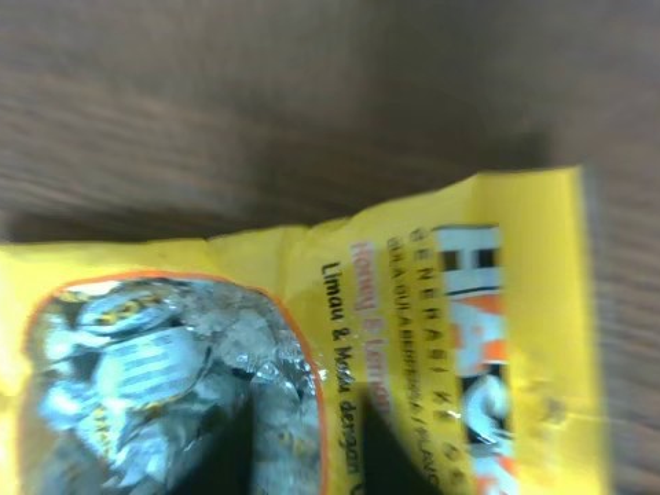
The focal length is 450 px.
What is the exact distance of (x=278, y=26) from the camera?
0.134m

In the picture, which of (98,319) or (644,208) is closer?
(98,319)

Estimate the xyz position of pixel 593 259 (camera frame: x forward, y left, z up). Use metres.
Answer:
(0.136, -0.078, -0.003)

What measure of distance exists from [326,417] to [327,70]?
0.098 metres

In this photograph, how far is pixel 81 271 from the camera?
9.4 centimetres

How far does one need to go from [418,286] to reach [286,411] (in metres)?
0.037

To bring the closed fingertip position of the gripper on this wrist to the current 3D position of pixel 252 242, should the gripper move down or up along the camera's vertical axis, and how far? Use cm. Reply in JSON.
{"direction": "up", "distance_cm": 3.5}

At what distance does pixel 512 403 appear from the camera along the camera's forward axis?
9.3 cm

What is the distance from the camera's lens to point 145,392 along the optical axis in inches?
3.60

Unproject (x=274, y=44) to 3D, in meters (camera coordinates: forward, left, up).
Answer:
(0.134, 0.017, 0.061)

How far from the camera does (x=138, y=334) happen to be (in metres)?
0.093

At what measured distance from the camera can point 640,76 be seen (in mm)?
135

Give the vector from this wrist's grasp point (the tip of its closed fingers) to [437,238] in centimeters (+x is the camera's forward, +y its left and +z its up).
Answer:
(0.2, -2.9, 3.6)

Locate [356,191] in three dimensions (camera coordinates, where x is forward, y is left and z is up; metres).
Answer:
(0.135, -0.008, 0.017)

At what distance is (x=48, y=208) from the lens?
0.134 m

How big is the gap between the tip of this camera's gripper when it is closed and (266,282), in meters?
0.027

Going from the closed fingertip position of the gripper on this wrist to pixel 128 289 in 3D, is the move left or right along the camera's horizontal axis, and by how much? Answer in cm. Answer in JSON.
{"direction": "left", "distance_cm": 3.7}

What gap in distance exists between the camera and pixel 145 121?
0.134 metres

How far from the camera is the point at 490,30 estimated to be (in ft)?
0.441

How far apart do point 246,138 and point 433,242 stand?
0.225 ft

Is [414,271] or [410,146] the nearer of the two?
[414,271]

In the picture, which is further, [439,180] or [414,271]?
[439,180]

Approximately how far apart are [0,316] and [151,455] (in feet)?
0.150

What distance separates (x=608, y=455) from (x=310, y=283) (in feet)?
0.368
